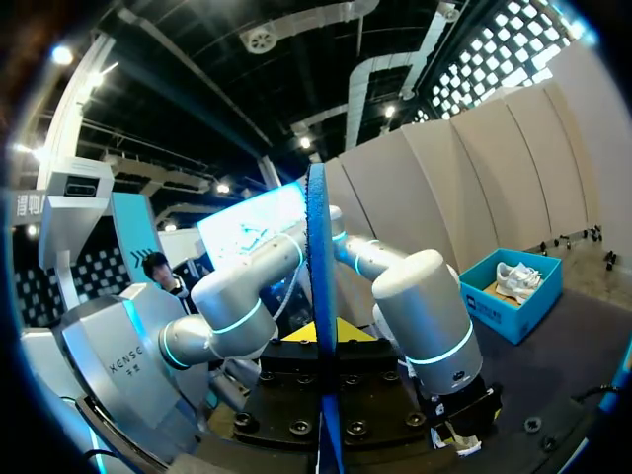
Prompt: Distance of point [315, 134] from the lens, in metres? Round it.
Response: Looks like 5.56 metres.

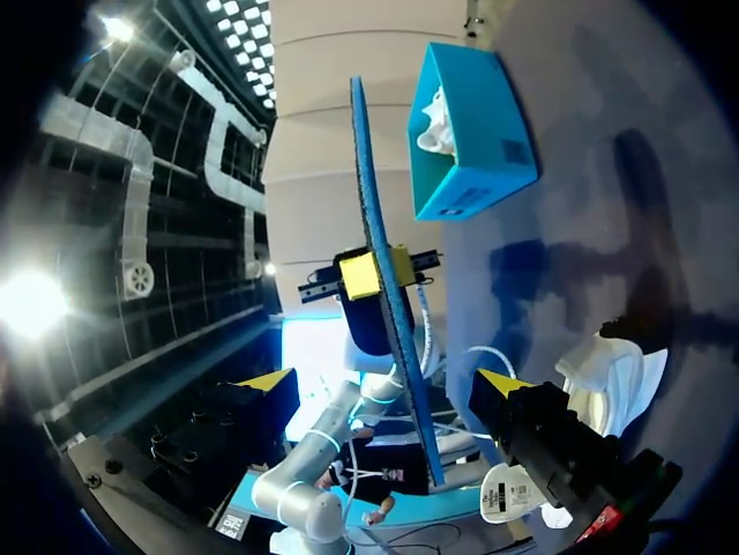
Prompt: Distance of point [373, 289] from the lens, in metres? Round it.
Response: Looks like 0.15 metres.

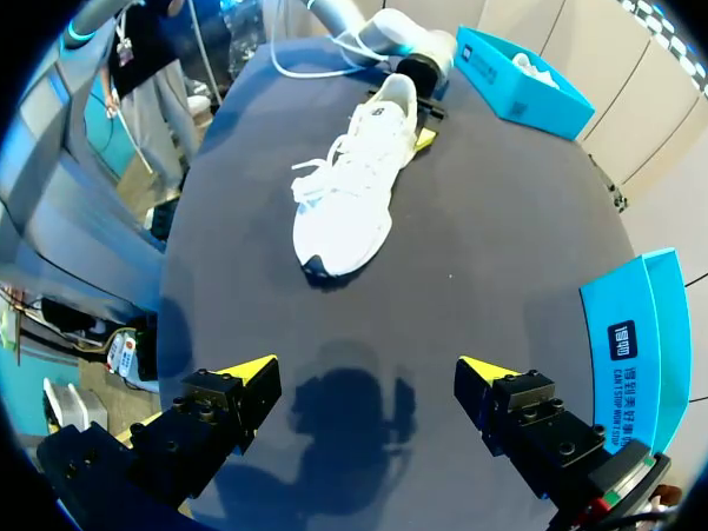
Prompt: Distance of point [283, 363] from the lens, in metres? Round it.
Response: Looks like 0.25 metres.

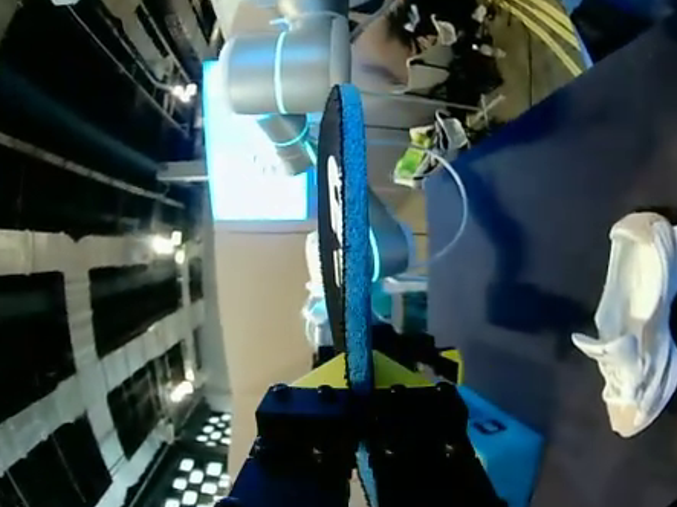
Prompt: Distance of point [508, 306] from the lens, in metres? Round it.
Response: Looks like 0.63 metres.

